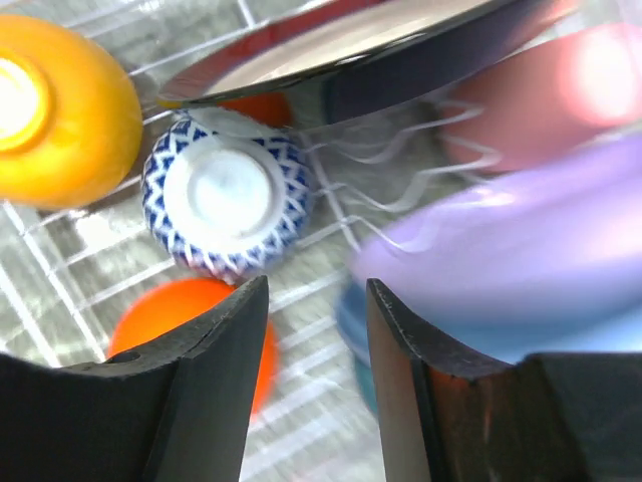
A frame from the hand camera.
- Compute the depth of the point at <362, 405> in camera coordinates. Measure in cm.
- 32.6 centimetres
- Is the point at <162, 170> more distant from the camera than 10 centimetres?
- yes
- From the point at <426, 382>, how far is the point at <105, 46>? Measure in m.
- 0.313 metres
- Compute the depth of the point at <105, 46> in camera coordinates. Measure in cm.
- 27.2 centimetres
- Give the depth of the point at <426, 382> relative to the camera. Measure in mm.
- 61 millimetres
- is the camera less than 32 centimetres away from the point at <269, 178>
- yes
